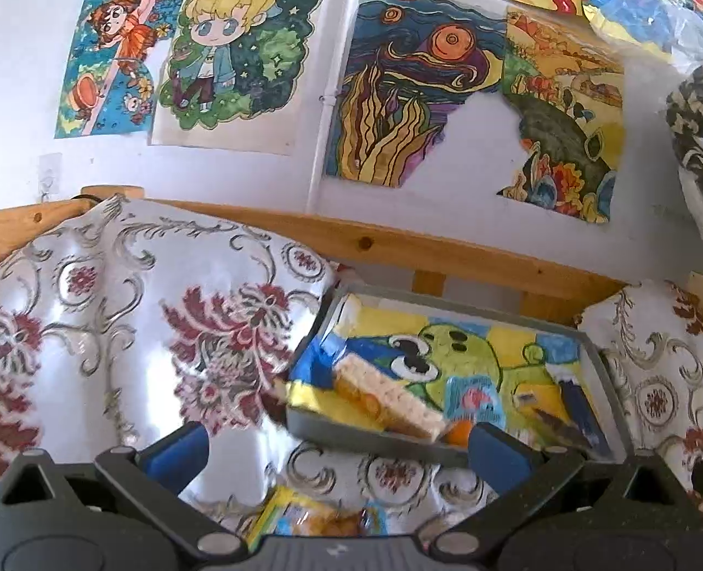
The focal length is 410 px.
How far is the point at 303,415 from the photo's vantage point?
0.34m

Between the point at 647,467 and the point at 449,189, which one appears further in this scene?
the point at 449,189

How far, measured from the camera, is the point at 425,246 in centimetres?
61.2

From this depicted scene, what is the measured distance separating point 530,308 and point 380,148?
36.2 cm

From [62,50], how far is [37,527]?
3.101 ft

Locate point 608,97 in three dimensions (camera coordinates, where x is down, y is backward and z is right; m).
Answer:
(-0.374, -0.608, 0.491)

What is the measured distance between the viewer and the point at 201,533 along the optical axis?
57 millimetres

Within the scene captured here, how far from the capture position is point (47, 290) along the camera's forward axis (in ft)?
1.04

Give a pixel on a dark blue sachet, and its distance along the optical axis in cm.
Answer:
[577, 404], 40.8 cm

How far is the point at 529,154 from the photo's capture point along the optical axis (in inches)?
25.29

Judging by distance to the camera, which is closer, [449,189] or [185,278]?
[185,278]

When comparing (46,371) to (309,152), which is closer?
(46,371)

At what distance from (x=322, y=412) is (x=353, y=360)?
63mm

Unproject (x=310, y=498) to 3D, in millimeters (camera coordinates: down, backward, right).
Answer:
(173, -299, -33)

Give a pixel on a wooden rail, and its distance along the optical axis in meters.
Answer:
(446, 259), 0.616 meters

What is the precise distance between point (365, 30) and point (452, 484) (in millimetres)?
675

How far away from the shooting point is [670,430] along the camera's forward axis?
34.1 centimetres

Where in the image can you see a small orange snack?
[459,432]

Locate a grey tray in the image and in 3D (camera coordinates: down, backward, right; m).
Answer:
[597, 375], at (0.108, -0.448, 0.319)

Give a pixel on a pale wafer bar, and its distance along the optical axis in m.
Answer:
(391, 396), 0.367 m

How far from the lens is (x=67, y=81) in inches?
23.77

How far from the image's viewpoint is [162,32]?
59.0cm

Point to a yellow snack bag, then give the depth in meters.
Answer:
(314, 517), 0.268 meters
